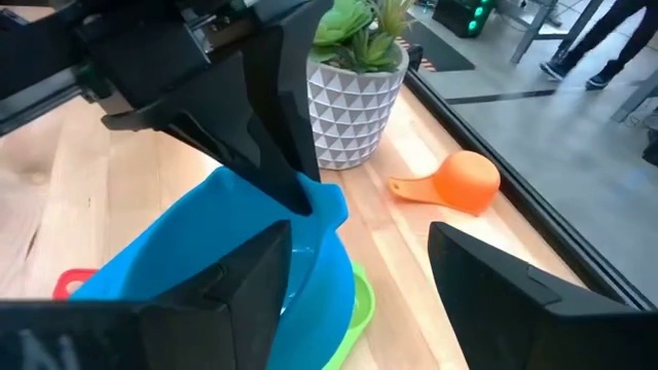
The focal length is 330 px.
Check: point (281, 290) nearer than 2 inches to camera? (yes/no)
no

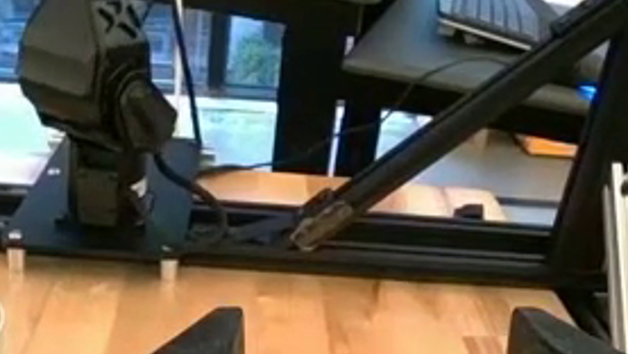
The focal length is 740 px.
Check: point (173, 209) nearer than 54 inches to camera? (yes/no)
yes

